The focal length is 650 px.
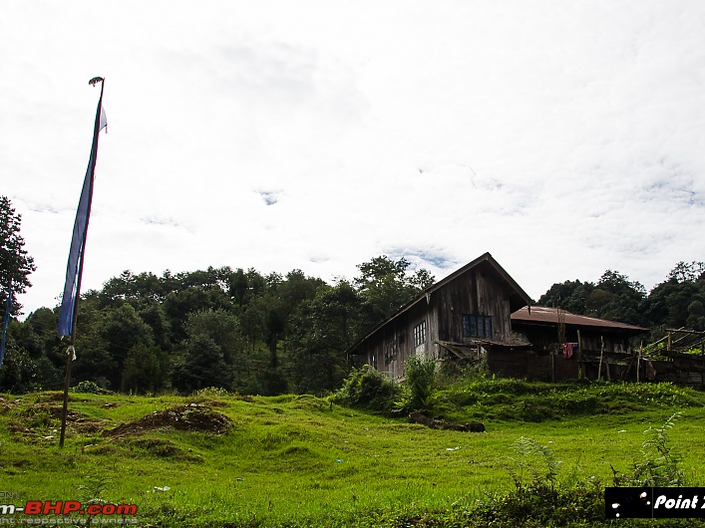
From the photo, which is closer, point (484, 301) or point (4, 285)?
point (484, 301)

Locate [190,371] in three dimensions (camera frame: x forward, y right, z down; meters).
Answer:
(50.03, -12.36, 8.21)

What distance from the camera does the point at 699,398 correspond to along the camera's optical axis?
24.9 m

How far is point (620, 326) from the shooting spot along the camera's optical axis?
1473 inches

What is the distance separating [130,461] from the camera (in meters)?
13.9

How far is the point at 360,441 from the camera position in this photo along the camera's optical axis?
57.4 ft

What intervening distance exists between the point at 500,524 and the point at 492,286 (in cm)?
2545

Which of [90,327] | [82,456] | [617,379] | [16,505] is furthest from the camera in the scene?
[90,327]

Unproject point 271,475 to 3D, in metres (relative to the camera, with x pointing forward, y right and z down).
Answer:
(13.84, -1.71, 4.49)

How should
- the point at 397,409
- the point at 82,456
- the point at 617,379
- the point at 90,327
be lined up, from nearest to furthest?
the point at 82,456
the point at 397,409
the point at 617,379
the point at 90,327

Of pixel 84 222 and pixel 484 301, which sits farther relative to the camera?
pixel 484 301

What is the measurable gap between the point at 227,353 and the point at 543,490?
53.1 meters

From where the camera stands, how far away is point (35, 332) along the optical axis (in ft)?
163

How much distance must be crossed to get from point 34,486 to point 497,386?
59.8 feet

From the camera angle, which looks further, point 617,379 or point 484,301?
point 484,301

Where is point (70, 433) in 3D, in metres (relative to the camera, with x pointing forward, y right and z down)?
(16.73, -7.23, 4.36)

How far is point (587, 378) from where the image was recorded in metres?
28.2

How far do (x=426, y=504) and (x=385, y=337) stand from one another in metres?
30.8

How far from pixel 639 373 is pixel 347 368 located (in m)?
25.8

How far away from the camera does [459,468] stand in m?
13.5

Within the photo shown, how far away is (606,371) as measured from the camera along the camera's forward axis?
28.5 meters

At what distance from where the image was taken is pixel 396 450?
53.5ft

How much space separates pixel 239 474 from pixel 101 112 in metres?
9.84
